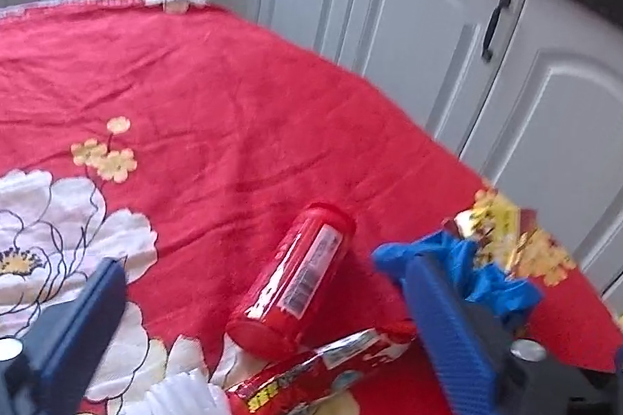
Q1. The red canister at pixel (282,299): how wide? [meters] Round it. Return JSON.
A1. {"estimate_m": 0.03}

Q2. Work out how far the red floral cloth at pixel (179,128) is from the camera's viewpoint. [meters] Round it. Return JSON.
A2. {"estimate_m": 0.30}

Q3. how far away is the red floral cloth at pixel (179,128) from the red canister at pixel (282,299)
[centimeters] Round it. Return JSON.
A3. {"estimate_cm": 16}

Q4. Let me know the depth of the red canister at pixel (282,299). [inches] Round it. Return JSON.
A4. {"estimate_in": 7}

